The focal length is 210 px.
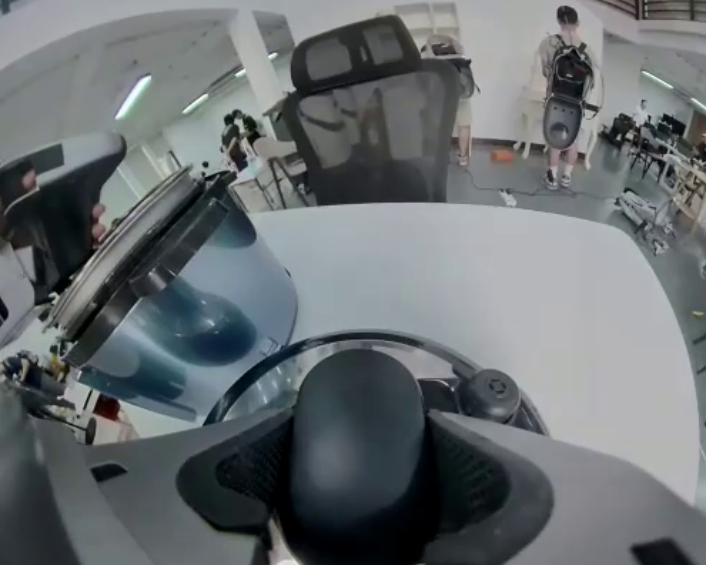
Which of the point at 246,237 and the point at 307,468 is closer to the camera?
the point at 307,468

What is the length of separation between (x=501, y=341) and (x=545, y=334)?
5.3 cm

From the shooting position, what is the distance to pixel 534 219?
11.37 inches

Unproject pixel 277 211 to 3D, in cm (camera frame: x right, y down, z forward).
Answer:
(-18.8, -17.8, 51.9)

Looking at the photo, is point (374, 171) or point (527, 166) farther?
point (527, 166)

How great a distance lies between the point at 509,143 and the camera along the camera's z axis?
7.632 feet

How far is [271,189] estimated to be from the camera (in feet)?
8.293

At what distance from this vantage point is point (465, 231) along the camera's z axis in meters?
0.305

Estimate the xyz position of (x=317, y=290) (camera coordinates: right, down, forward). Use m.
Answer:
(-0.050, 0.011, 0.300)

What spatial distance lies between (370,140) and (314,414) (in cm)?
69.8

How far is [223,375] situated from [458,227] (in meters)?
0.362

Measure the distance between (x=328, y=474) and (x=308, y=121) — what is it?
2.600 ft

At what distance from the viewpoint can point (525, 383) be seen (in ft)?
0.499

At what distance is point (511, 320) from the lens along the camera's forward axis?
7.74 inches

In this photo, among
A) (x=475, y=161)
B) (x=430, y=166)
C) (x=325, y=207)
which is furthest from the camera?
(x=475, y=161)

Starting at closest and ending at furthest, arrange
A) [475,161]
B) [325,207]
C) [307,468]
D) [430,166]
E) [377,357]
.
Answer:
[307,468] → [377,357] → [325,207] → [430,166] → [475,161]

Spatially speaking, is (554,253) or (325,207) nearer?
(554,253)

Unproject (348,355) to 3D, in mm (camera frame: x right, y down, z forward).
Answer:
(-2, 31, 87)

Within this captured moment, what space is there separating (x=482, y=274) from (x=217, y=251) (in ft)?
0.925

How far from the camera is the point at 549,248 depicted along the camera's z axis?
0.242 meters

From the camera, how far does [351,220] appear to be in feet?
1.319

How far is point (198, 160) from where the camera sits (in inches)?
181.78

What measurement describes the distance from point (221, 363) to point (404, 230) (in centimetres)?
30.6
